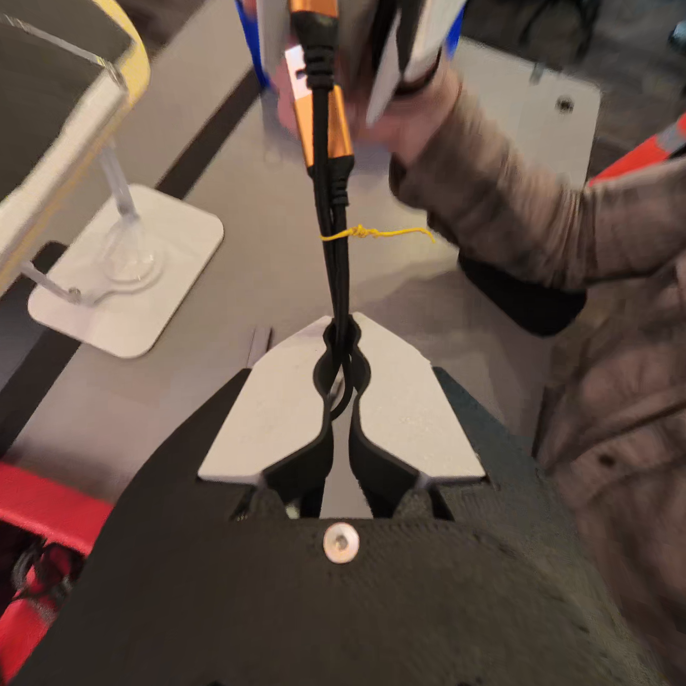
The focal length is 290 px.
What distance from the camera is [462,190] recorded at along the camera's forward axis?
0.828 feet

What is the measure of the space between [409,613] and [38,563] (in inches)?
14.78

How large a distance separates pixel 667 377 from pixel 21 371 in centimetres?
67.4

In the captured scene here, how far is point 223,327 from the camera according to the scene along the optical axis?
37.5 centimetres

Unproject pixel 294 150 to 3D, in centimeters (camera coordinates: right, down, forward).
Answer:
(-7.7, -30.8, 46.1)

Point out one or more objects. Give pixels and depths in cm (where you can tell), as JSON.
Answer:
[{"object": "grey table", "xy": [259, 208], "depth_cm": 42.8}, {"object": "yellow tie", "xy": [362, 233]}, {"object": "yellow-edged panel", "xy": [137, 70], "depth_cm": 27.1}]

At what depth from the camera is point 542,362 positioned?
39.7 centimetres

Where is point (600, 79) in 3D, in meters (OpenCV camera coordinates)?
(1.544, -1.583, 1.726)

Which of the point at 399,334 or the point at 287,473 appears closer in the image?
the point at 287,473

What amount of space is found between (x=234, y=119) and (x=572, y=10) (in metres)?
2.838

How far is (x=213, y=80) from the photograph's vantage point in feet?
1.603

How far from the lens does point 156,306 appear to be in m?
0.371

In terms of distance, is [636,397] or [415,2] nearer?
[415,2]

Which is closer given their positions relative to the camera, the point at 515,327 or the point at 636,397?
the point at 636,397

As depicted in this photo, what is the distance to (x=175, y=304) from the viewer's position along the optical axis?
1.227 feet

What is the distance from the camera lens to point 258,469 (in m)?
0.064

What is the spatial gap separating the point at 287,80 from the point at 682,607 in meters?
0.467

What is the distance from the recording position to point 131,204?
1.233ft
